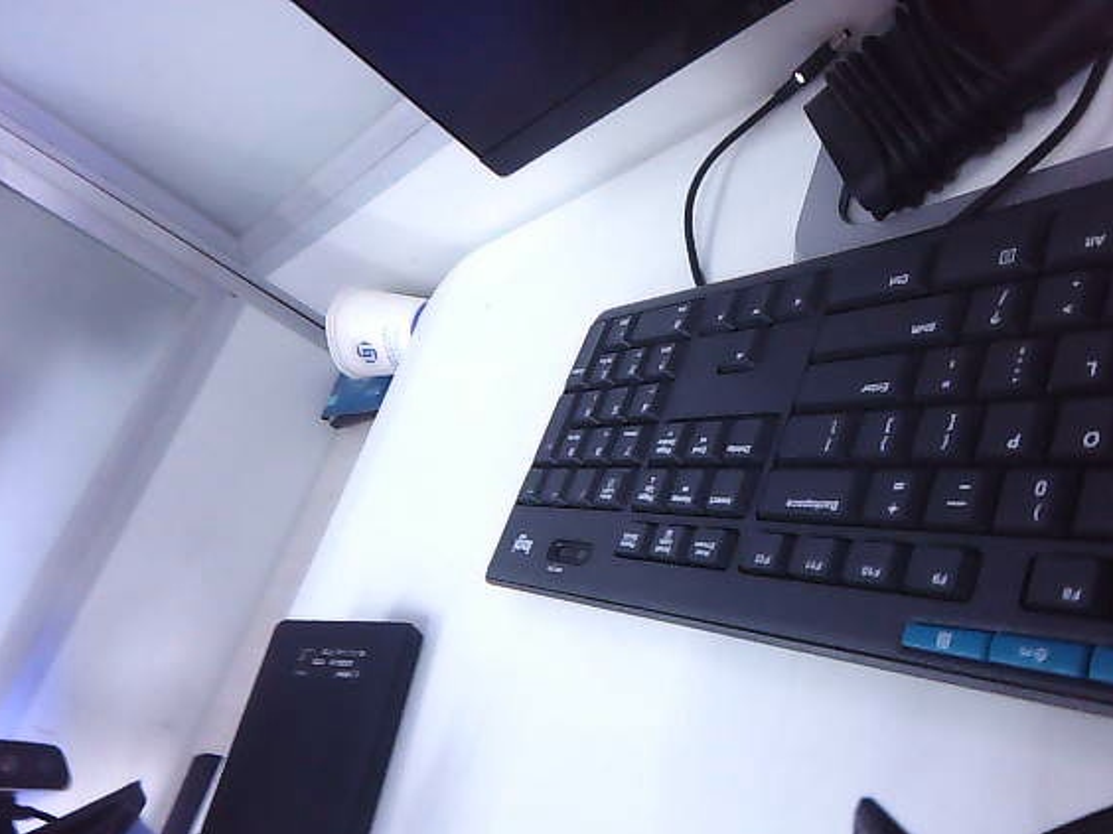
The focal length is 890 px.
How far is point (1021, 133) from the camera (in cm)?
30.1
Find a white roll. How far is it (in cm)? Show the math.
Position in the image: (371, 324)
Edges: (364, 376), (378, 293)
Size in pixels = √((378 − 364)² + (376 − 293)²) = 84 px
Physical size ≈ 6.7 cm
Depth = focal length × physical size / size in pixels = 890 × 6.7 / 84 = 71.0 cm
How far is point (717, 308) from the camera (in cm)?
35.2
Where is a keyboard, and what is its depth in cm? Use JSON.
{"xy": [916, 454], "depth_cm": 24.8}
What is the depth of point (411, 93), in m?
0.40
